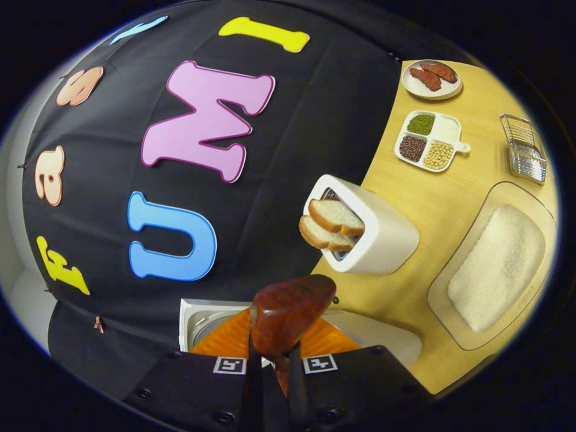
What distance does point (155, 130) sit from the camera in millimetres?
382

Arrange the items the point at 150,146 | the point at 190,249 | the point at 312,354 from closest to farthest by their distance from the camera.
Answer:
the point at 312,354, the point at 150,146, the point at 190,249

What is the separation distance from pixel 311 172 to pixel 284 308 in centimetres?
52.7

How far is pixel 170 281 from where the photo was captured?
1.722 feet

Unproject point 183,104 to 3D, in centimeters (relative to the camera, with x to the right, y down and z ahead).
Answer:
(-27.4, -35.0, 38.0)

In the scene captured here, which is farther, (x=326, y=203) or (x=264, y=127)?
(x=264, y=127)

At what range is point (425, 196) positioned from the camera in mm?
323

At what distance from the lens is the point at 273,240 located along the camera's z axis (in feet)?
1.996

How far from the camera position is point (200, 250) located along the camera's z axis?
0.542 m

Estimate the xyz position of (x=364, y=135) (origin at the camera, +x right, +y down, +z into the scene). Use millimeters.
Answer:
(256, -299, 547)

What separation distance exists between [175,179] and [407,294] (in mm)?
644

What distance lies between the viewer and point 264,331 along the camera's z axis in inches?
2.83

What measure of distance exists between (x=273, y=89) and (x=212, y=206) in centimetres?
42.1

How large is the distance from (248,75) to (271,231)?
0.542m

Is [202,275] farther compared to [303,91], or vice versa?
[202,275]

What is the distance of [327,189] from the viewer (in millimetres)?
385

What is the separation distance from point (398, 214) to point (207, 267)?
566 millimetres

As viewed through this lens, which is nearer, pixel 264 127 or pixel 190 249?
pixel 264 127

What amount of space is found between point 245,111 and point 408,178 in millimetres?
450

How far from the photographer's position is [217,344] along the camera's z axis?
0.073m

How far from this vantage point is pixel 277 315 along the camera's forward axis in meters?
0.070

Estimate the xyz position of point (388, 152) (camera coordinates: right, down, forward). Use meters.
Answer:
(0.268, -0.190, 0.433)

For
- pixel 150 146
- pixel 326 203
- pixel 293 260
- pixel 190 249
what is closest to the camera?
pixel 326 203
